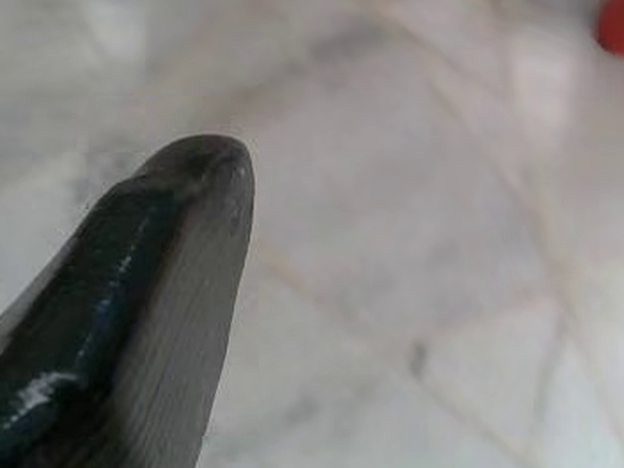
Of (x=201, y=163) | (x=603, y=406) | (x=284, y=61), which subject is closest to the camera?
(x=201, y=163)

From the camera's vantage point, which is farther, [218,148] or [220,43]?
[220,43]

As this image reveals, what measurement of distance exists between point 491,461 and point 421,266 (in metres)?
0.208

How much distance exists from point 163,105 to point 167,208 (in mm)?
820

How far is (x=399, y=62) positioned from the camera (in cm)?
84.1

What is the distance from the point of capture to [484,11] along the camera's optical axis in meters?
0.845

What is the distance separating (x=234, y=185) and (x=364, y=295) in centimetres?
68.5

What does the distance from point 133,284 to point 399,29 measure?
2.741 ft

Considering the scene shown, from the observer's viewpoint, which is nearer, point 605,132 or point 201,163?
point 201,163

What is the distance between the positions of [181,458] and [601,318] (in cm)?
73.8

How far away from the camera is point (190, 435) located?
7.8 cm

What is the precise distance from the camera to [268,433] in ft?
2.415

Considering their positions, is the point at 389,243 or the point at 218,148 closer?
the point at 218,148

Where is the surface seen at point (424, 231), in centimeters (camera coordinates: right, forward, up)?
(12.4, 78.8, 0.3)

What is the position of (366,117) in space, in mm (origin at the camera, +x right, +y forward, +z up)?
(63, 831, 136)

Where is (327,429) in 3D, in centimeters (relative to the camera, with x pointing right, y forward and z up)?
(1.6, 73.2, -19.4)

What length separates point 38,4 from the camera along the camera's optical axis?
0.909 m

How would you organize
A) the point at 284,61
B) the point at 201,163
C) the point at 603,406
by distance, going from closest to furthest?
1. the point at 201,163
2. the point at 603,406
3. the point at 284,61

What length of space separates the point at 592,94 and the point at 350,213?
0.322 m

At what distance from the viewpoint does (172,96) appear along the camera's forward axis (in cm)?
86.3

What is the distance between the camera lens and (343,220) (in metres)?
0.801

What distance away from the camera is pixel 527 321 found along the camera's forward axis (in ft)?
2.443

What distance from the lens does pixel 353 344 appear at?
75.3 cm
